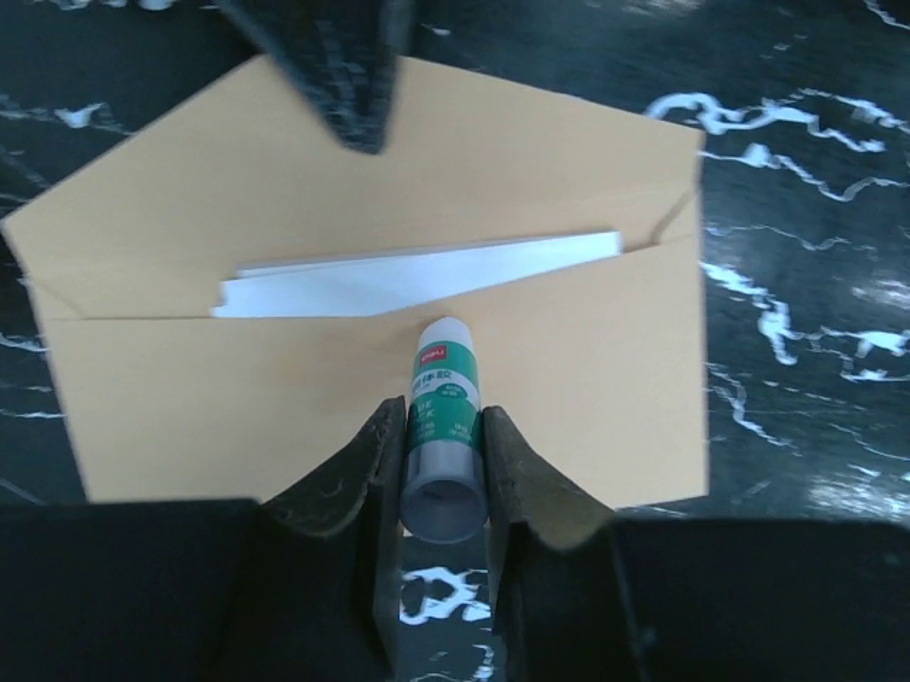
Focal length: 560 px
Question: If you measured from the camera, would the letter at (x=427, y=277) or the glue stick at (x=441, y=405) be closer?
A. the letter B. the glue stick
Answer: B

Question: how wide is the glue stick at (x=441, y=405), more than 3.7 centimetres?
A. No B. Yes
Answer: A

